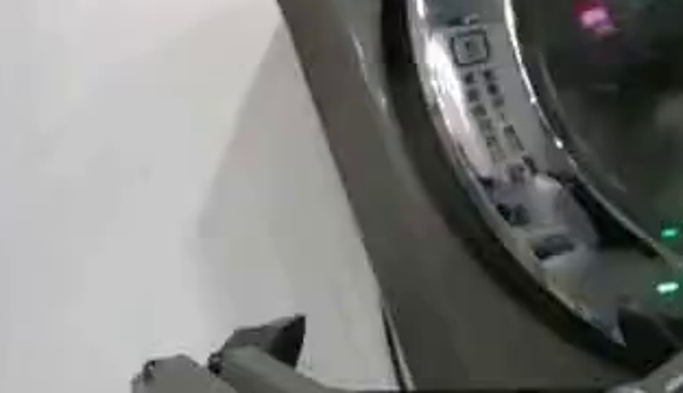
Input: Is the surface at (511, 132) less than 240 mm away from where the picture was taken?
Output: No.
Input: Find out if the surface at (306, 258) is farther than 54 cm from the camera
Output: Yes.
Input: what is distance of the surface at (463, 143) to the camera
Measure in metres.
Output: 0.455 m.
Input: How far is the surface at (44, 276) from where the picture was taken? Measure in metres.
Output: 1.324 m.
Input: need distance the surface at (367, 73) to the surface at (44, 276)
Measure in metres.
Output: 1.011 m.
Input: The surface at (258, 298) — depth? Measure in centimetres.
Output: 128.7 cm.
